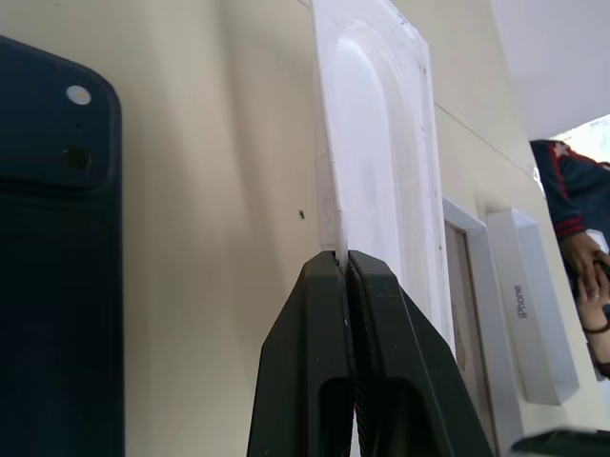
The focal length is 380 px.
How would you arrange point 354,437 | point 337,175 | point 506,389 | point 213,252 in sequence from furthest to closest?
1. point 506,389
2. point 213,252
3. point 337,175
4. point 354,437

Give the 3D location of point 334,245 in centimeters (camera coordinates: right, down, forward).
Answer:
(0.7, 0.4, 9.3)

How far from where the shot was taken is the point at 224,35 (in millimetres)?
176

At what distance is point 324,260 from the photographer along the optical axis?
8.6cm

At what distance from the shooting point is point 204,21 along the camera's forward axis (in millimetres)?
169

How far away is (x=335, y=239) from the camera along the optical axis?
0.304 ft

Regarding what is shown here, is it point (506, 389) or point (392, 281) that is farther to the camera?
point (506, 389)

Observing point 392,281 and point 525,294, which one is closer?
point 392,281

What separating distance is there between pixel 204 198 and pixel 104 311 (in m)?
0.06

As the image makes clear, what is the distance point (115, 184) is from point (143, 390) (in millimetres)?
63

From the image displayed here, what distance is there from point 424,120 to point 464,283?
0.19 meters

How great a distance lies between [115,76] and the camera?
13.2 centimetres

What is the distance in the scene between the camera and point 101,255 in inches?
4.25

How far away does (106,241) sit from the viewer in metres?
0.11

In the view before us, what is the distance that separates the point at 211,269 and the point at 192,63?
0.09 meters

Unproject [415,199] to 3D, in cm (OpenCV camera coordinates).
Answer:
(4.9, -1.4, 16.7)

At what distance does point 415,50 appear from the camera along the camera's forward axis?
0.17 meters

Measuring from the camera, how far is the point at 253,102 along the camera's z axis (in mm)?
178

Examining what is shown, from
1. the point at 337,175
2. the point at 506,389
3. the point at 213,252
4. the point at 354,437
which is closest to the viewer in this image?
the point at 354,437

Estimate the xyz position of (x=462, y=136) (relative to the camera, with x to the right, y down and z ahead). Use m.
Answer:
(0.165, -0.098, 0.391)

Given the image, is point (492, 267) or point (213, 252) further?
point (492, 267)

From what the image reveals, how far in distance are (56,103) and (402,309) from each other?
0.363 feet

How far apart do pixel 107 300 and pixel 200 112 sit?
85 mm
